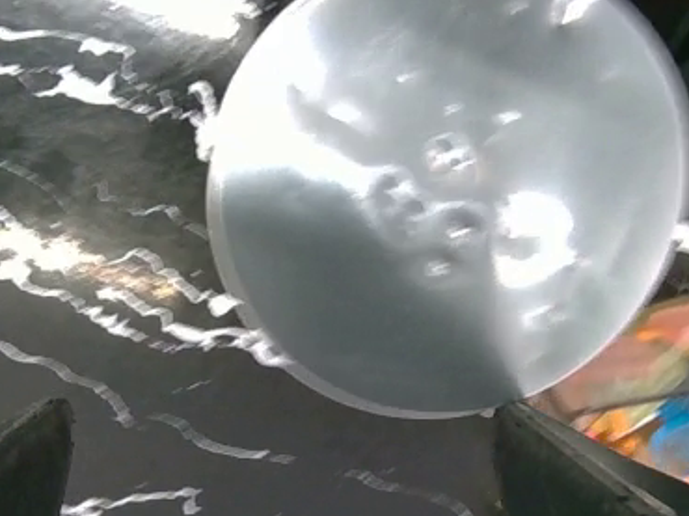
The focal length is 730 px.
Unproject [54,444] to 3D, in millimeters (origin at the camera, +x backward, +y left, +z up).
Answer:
(-134, 56, -36)

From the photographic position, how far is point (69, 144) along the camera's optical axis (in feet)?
0.726

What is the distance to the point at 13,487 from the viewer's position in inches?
4.44

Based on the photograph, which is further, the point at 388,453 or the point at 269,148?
the point at 388,453

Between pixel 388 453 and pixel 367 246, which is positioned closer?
pixel 367 246

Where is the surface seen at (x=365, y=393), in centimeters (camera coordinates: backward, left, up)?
(-14.0, -0.4, -2.6)

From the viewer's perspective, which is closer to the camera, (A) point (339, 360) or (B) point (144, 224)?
(A) point (339, 360)

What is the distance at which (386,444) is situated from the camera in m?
0.269

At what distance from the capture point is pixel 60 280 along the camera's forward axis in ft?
0.774

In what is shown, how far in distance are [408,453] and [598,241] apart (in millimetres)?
157

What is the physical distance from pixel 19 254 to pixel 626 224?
18.4 cm

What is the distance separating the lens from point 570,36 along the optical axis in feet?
0.406

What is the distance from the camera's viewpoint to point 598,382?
0.240m

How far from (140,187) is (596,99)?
0.146 meters

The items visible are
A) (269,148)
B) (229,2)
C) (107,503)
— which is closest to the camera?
(269,148)

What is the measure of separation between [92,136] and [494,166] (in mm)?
140

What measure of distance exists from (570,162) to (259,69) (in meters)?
0.055

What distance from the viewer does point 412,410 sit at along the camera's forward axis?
0.142 meters

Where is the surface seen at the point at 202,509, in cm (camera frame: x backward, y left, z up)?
(-27.2, 5.5, -9.7)

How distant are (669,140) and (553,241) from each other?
2.5cm

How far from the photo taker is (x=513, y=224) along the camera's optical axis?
13.3 centimetres

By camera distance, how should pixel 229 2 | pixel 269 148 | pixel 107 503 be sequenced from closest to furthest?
pixel 269 148
pixel 229 2
pixel 107 503

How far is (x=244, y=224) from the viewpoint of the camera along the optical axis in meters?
0.129
